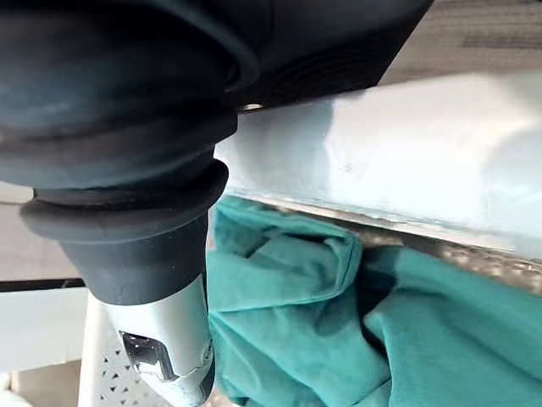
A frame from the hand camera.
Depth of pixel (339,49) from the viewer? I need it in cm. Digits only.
7.4

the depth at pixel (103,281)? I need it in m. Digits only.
0.060

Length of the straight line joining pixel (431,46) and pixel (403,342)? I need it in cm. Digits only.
65.8

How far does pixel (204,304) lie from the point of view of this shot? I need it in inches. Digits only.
3.1

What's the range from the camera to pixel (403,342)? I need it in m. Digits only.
0.118

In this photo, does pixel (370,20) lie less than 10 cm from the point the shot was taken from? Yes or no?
yes

